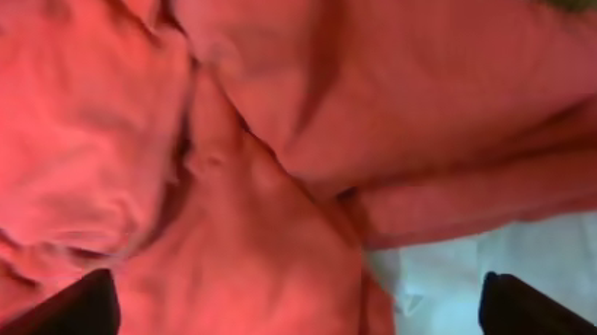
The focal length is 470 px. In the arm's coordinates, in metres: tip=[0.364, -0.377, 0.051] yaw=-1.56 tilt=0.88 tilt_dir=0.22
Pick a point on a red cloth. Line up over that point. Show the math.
Red cloth: at (425, 93)
Going straight down, the gripper lands at: (344, 306)
Error right in the picture ≈ 0.027 m
Error up in the picture ≈ 0.052 m
Picture right, in the arm's axes = (cos(yaw), sin(yaw)) = (cos(-1.56), sin(-1.56)) = (0.011, -1.000)
Picture up, in the arm's axes = (-sin(yaw), cos(yaw)) = (1.000, 0.011)
Move = error right · picture right + error up · picture up = 0.027 · (0.011, -1.000) + 0.052 · (1.000, 0.011) = (0.052, -0.026) m
New position = tip + move = (0.364, -0.377) + (0.052, -0.026) = (0.416, -0.403) m
Length of the move = √(0.052² + (-0.026)²) = 0.058 m
Lined up before the move (within 0.02 m)? 0.058 ≥ 0.02, so no
